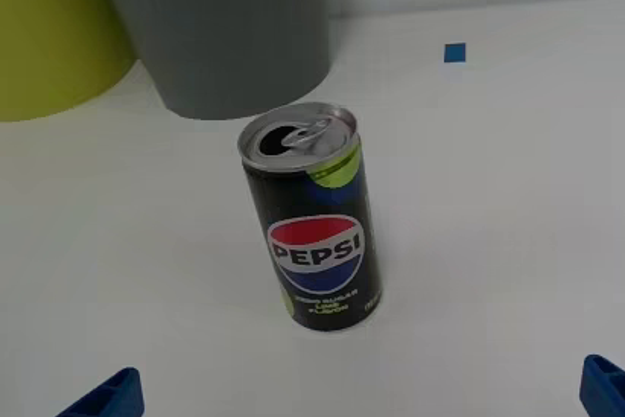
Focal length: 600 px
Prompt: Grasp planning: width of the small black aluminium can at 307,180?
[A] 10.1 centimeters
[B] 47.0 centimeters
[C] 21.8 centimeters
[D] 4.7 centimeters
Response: D

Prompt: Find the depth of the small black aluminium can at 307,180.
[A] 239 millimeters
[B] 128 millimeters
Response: A

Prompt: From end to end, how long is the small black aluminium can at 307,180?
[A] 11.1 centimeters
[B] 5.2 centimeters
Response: A

